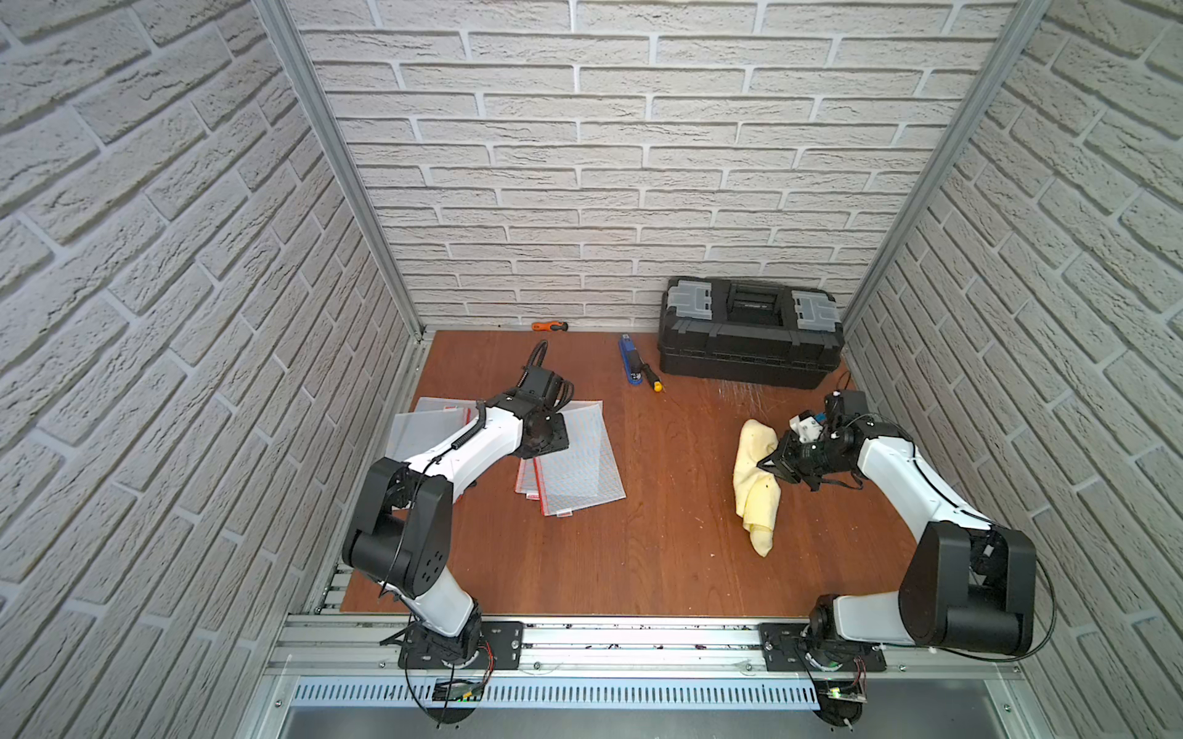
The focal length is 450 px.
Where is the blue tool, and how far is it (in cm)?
(634, 367), 109.1 cm
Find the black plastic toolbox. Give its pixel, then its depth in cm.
(773, 338), 98.7 cm
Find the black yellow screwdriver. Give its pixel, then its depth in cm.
(656, 385), 108.5 cm
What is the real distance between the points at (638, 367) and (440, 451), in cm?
63.1
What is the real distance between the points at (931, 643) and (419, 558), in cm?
51.3
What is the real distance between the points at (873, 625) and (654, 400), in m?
0.618
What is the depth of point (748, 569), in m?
0.843
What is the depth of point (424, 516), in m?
0.456
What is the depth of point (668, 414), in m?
1.062
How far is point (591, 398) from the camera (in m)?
1.086
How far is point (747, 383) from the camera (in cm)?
112.2
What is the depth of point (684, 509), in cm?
91.3
